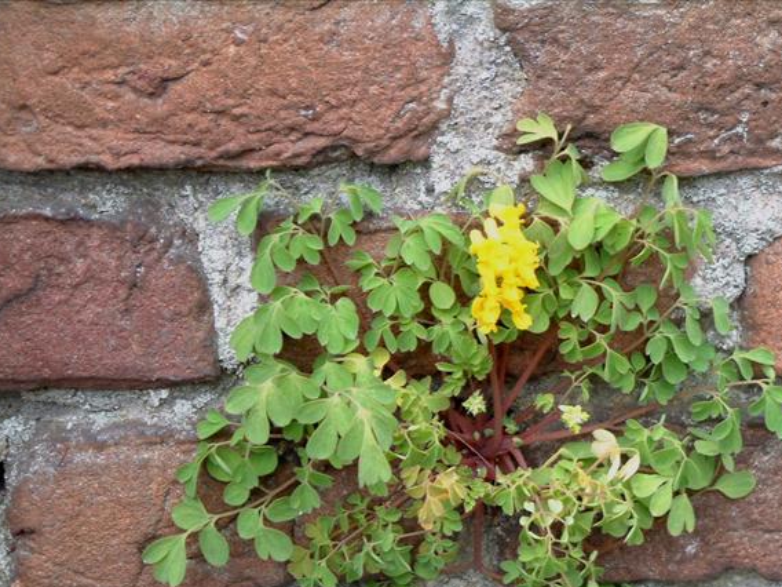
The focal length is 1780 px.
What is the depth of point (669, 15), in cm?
74.9
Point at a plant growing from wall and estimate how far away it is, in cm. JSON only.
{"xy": [479, 401], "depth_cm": 75.8}
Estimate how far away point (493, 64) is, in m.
0.753
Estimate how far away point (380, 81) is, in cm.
74.9
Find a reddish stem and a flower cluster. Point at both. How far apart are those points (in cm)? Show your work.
Reddish stem: at (532, 367), depth ~ 77.0 cm
Flower cluster: at (504, 268), depth ~ 71.9 cm
Difference in the image plane ~ 4.1 cm
Depth difference = 77.0 - 71.9 = 5.1 cm
Straight-line distance = sqrt(difference in the image plane**2 + depth difference**2) = sqrt(4.1**2 + 5.1**2) = 6.5 cm
